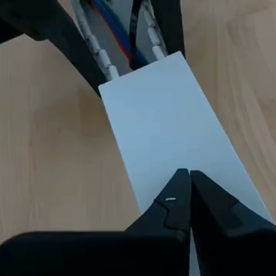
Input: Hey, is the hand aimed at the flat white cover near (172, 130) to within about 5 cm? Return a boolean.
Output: true
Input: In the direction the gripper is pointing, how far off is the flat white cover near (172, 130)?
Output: 0.8 cm
